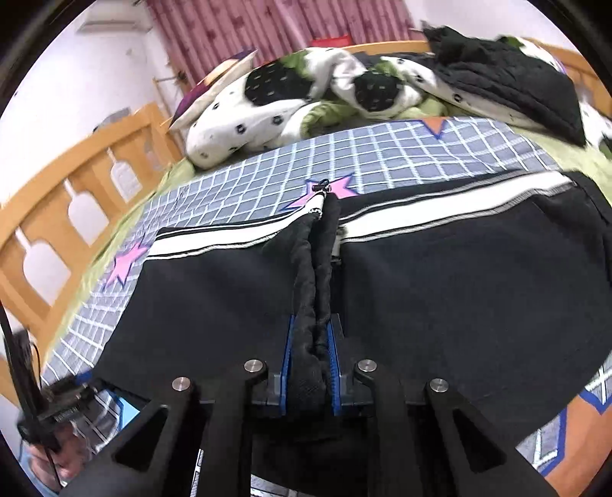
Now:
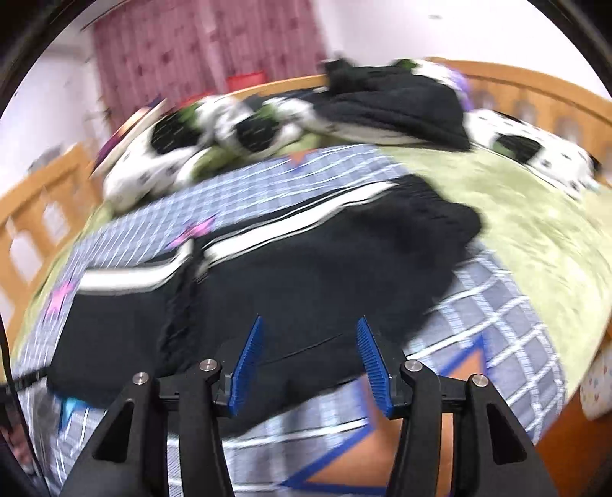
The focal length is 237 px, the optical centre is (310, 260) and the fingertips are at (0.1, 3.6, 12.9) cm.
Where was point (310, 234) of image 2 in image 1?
[498, 219]
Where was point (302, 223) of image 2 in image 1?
[485, 203]
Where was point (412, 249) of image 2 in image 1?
[601, 263]
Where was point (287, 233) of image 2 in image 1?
[473, 213]
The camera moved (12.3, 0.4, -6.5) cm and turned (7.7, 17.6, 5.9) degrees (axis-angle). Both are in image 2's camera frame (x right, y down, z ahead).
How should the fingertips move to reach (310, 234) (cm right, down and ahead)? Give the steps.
Match in image 1: (498, 219)
Lens distortion: too large to triangulate
Depth by eye ≈ 28.8 cm
Right of the camera = (x − centre x) × depth / focal length = (310 − 310) × 28.8 / 237 = 0.0 cm
Down from the camera = (y − centre y) × depth / focal length = (234 − 260) × 28.8 / 237 = -3.2 cm
Offset = (right, down, depth) − fingertips = (0.0, -3.2, 28.8) − (0.1, 3.6, 12.9) = (-0.1, -6.8, 15.9) cm
Between the fingers? no
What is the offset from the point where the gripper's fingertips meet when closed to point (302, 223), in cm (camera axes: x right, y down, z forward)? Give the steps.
Match in image 1: (485, 203)
Lens distortion: too large to triangulate
Depth by eye ≈ 31.2 cm
Right of the camera = (x − centre x) × depth / focal length = (302 − 310) × 31.2 / 237 = -1.1 cm
Down from the camera = (y − centre y) × depth / focal length = (223 − 260) × 31.2 / 237 = -4.9 cm
Offset = (right, down, depth) − fingertips = (-1.1, -4.9, 31.2) − (0.1, 3.6, 12.9) = (-1.2, -8.5, 18.3) cm
Between the fingers? no
